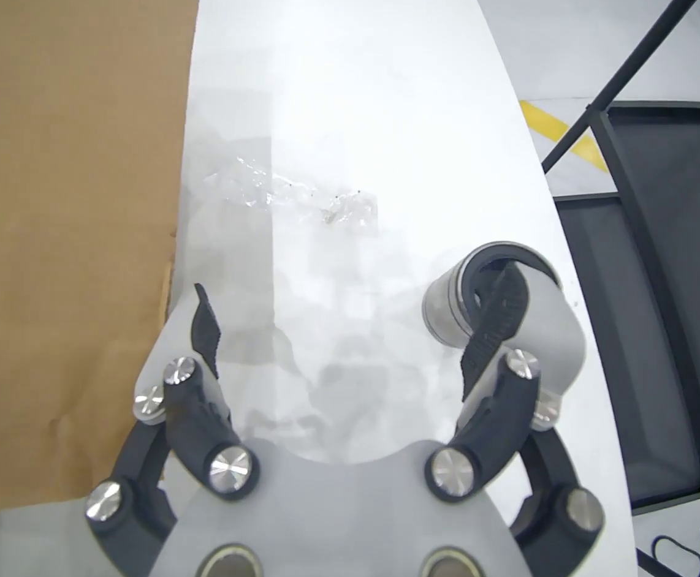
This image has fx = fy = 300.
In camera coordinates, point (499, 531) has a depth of 52 mm.
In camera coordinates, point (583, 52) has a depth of 992 mm.
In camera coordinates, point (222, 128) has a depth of 238 mm.
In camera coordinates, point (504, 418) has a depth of 68 mm.
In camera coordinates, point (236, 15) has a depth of 267 mm.
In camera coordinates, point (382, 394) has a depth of 194 mm.
